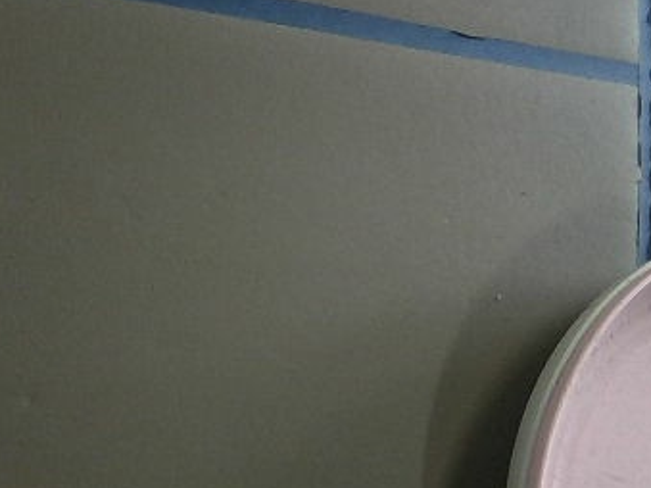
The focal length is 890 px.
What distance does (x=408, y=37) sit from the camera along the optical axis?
0.341m

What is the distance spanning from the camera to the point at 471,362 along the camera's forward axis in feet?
1.149

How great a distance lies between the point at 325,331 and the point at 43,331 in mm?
98

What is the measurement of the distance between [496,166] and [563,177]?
0.115ft

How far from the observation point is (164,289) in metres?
0.296

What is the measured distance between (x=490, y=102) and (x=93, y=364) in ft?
0.605

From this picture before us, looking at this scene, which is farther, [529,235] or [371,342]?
[529,235]

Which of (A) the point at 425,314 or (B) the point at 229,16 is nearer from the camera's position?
(B) the point at 229,16

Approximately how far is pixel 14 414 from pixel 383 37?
18.5cm

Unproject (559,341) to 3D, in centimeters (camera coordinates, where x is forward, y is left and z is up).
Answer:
(34.7, -9.1, -3.8)

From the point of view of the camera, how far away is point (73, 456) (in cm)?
28.2

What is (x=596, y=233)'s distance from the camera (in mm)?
381

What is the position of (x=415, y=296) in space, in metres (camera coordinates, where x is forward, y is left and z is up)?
(0.339, -0.034, -0.020)

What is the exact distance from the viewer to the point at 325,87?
0.325 m

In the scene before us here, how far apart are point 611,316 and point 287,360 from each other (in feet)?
0.399

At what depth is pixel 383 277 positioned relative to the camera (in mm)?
334

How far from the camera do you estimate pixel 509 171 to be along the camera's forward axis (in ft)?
1.186

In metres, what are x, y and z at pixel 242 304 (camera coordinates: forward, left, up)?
(0.308, 0.028, -0.021)

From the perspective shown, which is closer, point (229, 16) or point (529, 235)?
point (229, 16)

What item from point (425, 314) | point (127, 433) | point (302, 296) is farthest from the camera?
point (425, 314)

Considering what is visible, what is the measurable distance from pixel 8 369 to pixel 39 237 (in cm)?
4.1

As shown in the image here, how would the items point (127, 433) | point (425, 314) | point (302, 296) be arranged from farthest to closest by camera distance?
point (425, 314), point (302, 296), point (127, 433)

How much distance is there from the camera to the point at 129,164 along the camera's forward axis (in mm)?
292
